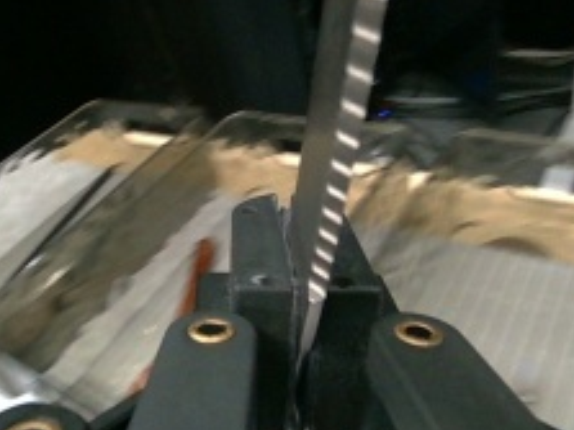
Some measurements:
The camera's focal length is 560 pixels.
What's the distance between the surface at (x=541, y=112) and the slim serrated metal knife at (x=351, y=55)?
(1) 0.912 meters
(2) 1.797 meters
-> (2) 1.797 meters
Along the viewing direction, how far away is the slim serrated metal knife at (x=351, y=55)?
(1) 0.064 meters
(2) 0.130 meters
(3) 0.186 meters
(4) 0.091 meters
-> (1) 0.064 meters
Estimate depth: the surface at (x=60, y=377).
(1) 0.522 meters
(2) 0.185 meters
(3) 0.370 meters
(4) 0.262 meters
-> (3) 0.370 meters
